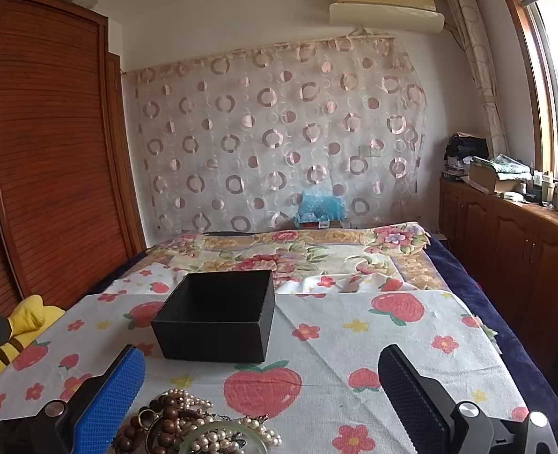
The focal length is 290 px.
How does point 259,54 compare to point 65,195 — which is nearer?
point 65,195

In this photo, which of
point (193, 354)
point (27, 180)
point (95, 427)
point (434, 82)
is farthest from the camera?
point (434, 82)

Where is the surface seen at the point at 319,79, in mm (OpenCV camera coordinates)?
(308, -1102, 1933)

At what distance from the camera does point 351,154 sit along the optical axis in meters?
2.072

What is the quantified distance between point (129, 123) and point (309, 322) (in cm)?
241.4

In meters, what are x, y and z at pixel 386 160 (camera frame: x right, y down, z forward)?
(0.802, -0.514, 2.027)

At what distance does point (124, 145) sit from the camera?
2.091 meters

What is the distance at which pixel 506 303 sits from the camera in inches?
45.58

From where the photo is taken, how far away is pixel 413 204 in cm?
208.7

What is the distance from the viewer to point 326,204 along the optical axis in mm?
2151

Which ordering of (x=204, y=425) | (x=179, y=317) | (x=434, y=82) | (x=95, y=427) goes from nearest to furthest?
1. (x=95, y=427)
2. (x=204, y=425)
3. (x=179, y=317)
4. (x=434, y=82)

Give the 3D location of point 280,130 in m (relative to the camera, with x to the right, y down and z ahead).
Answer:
(0.018, -0.722, 2.074)

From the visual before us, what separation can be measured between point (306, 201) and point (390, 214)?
66.4 cm

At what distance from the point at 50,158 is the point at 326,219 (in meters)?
1.760

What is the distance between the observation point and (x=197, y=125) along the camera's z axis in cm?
209.7

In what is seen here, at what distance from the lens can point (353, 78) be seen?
1898 mm

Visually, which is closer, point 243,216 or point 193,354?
point 193,354

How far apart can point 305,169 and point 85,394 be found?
2168 millimetres

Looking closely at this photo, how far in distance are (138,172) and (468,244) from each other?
258.5 centimetres

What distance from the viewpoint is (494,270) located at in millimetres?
1312

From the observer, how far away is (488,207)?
1.375 metres

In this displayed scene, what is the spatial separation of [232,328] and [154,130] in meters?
2.274
